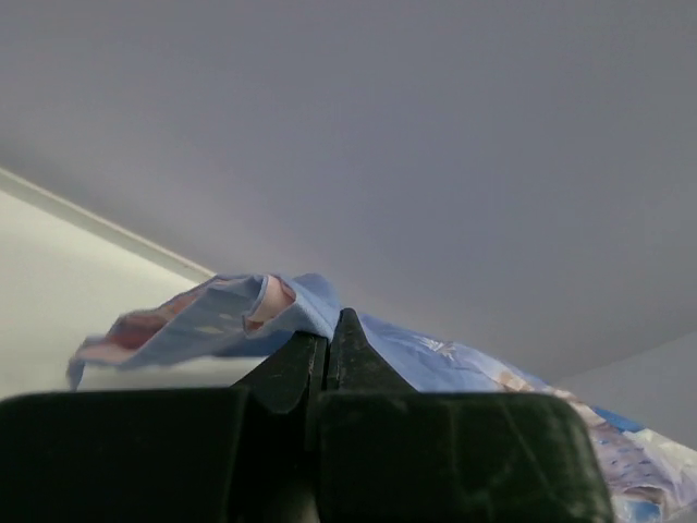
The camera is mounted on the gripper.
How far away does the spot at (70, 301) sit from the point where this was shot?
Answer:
Close to 46.0 centimetres.
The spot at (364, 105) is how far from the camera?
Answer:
About 43.8 centimetres.
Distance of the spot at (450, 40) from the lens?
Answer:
Roughly 39.5 centimetres.
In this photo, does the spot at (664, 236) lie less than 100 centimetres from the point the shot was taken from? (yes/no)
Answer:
Yes.
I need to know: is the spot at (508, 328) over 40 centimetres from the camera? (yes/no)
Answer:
Yes.
